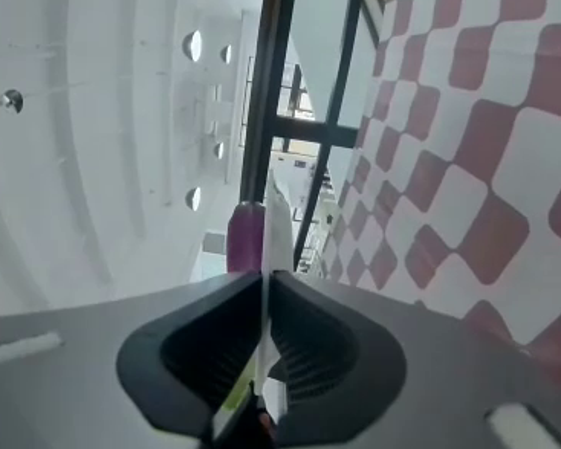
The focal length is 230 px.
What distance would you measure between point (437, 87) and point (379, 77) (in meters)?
0.214

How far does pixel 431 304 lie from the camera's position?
30.5 centimetres

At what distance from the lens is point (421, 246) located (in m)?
0.339

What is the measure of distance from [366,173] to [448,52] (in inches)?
12.59

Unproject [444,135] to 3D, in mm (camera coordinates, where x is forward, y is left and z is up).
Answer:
(280, -241, 117)

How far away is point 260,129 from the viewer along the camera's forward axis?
2.060 ft

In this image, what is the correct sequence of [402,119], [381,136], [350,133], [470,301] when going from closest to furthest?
[470,301]
[402,119]
[381,136]
[350,133]

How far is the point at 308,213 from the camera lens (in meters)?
0.850

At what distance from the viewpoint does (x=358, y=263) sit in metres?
0.546

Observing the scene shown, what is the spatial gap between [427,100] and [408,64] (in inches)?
3.97

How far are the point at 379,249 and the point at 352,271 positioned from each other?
135 mm

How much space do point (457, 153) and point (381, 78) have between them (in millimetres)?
297

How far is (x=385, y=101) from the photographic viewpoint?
0.428 meters

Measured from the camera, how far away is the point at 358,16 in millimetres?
456

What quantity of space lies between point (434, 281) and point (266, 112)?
22.26 inches

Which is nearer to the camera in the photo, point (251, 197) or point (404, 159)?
point (404, 159)

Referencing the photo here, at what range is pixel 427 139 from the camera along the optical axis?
317mm

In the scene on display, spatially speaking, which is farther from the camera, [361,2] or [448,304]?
[361,2]

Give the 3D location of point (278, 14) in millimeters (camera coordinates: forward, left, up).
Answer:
(429, -1, 525)

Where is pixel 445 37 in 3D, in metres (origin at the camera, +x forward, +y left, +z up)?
(0.234, -0.262, 0.266)

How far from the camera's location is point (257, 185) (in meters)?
0.739

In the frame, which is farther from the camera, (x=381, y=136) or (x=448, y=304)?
(x=381, y=136)

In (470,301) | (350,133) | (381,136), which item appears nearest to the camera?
(470,301)
